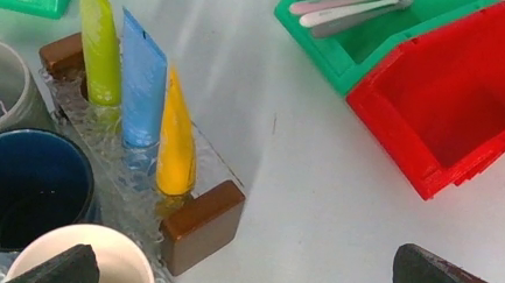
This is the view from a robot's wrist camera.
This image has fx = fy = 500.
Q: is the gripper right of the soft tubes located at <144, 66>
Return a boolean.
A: true
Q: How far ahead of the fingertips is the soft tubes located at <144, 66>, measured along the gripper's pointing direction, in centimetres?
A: 16.6 centimetres
